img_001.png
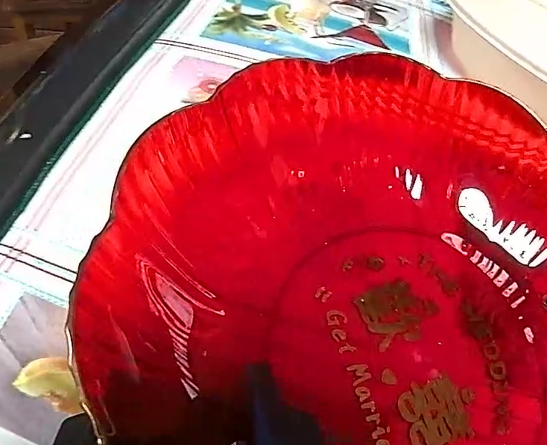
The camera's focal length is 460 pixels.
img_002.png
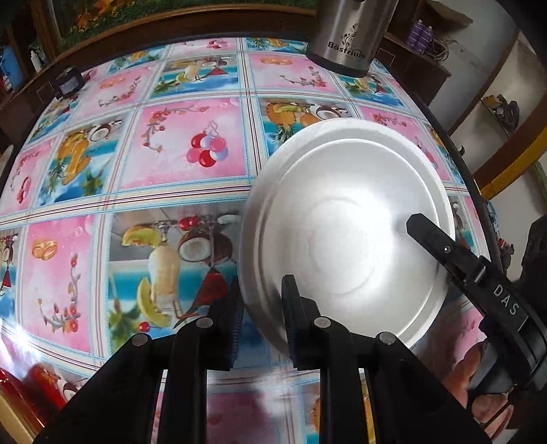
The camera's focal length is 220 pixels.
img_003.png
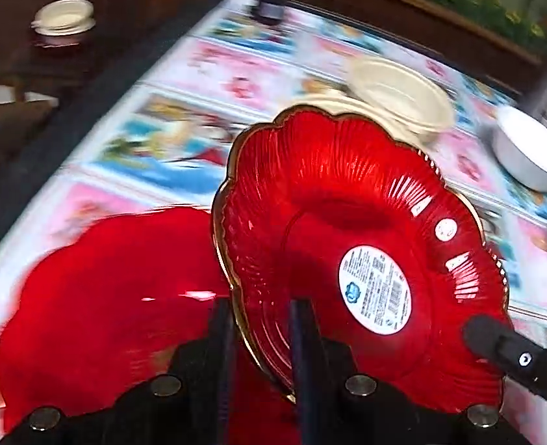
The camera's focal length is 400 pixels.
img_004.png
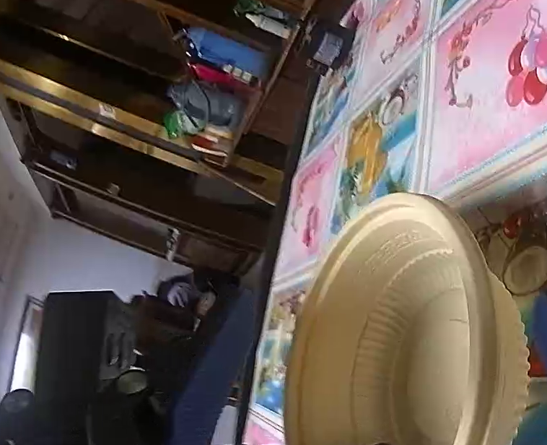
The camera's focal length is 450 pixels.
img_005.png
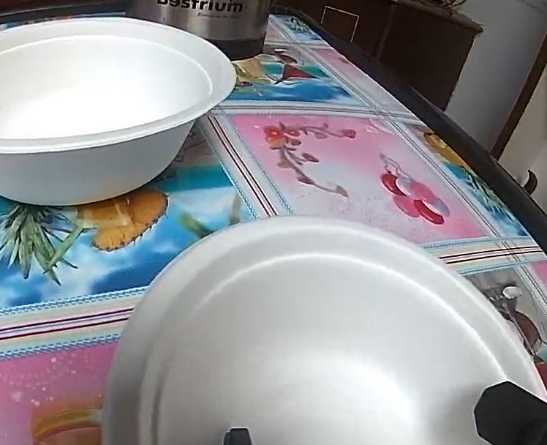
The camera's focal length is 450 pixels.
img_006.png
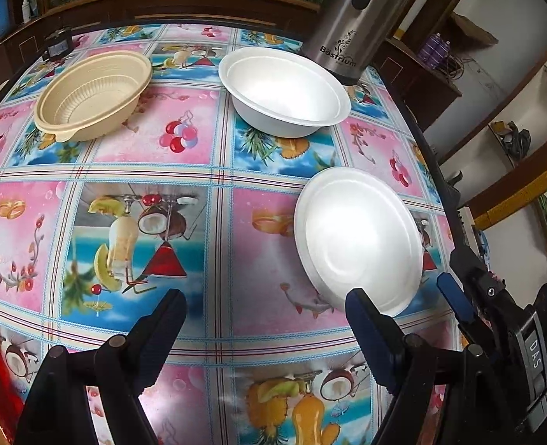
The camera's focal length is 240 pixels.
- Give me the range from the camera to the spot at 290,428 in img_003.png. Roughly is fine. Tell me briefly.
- Roughly 20 centimetres from the viewpoint.
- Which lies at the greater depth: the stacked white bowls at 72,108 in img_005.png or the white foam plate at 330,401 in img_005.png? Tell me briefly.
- It would be the stacked white bowls.
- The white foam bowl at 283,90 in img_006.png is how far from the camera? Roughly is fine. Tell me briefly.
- I'd say 28 centimetres.
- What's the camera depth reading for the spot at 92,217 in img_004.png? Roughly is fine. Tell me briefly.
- 514 centimetres.
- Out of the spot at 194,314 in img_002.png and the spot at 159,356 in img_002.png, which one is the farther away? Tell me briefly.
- The spot at 194,314 in img_002.png is deeper.
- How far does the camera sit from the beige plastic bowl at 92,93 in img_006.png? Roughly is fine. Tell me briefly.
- Estimated at 21 centimetres.
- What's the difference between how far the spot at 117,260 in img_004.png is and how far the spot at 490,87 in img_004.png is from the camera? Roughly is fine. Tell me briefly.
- 499 centimetres farther.
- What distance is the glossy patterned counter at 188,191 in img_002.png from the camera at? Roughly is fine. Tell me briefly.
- About 17 centimetres.
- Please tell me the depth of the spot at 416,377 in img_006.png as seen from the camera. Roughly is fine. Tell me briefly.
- Close to 5 centimetres.
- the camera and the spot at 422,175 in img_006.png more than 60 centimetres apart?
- No.
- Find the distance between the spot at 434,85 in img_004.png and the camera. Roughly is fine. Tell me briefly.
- 27 centimetres.
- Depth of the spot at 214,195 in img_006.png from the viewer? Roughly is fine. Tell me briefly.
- Close to 20 centimetres.
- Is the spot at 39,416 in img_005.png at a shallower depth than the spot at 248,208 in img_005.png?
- Yes.
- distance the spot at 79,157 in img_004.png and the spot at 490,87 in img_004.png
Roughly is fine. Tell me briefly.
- 418 centimetres
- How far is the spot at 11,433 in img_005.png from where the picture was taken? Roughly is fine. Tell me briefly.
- Depth: 11 centimetres.
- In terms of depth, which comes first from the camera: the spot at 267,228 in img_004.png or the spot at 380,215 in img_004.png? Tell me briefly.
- That's the spot at 380,215 in img_004.png.
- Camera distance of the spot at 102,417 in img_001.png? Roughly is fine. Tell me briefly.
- Estimated at 9 centimetres.
